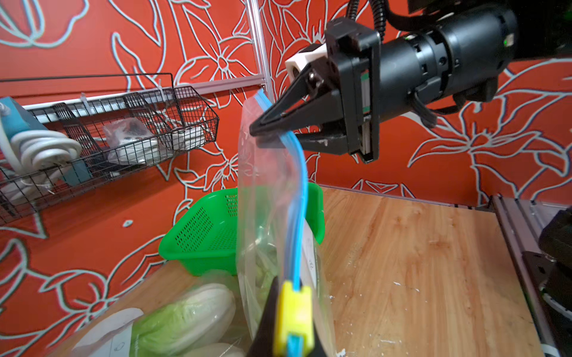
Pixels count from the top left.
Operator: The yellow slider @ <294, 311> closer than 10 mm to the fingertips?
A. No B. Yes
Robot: A
